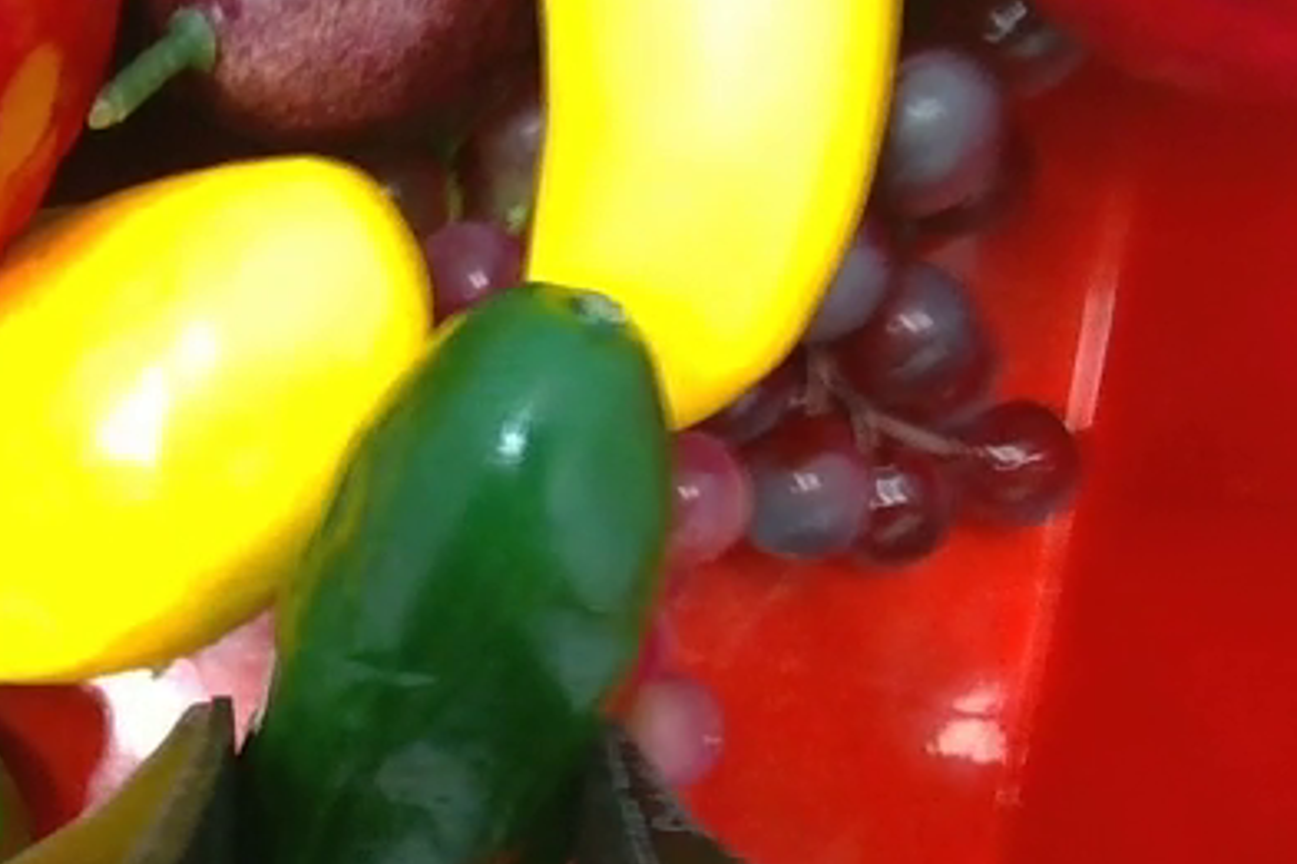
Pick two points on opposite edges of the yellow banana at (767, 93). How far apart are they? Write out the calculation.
Actual size ≈ 3.5 cm
Edges: (544, 108), (890, 86)
Size in pixels = √((890 − 544)² + (108 − 86)²) = 347 px
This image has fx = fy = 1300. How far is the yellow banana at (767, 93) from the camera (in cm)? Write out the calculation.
Distance from the camera = focal length × actual size / size in pixels = 1300 × 3.5 / 347 = 13.1 cm
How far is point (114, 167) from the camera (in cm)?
15.2
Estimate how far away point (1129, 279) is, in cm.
20.7
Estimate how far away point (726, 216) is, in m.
0.13
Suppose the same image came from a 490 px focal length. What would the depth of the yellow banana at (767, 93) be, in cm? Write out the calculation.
Distance from the camera = focal length × actual size / size in pixels = 490 × 3.5 / 347 = 4.9 cm
